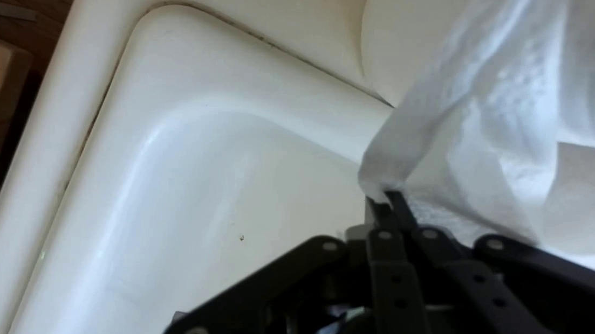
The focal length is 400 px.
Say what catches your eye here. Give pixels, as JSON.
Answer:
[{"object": "white sheet", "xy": [480, 153]}]

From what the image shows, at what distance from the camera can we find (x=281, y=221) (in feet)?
1.57

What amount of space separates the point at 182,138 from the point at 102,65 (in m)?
0.07

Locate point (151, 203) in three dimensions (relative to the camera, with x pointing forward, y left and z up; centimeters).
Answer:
(32.3, 11.7, -3.0)

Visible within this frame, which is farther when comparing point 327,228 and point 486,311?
point 327,228

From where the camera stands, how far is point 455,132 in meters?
0.16

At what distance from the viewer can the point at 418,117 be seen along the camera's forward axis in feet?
0.52

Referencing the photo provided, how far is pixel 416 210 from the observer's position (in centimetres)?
16.2

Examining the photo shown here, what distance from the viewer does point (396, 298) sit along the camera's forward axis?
8.8 centimetres

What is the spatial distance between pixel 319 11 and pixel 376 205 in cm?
16.3

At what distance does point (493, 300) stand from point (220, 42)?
222 mm

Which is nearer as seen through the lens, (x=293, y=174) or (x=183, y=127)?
(x=183, y=127)

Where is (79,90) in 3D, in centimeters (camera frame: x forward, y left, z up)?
(26.7, 14.3, 5.1)

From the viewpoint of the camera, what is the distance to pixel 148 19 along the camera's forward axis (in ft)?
0.83

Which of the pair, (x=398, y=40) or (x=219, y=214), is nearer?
(x=398, y=40)

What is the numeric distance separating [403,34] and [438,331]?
0.729ft

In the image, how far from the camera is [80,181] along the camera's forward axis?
27.4 centimetres

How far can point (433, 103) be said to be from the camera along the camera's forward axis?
158mm
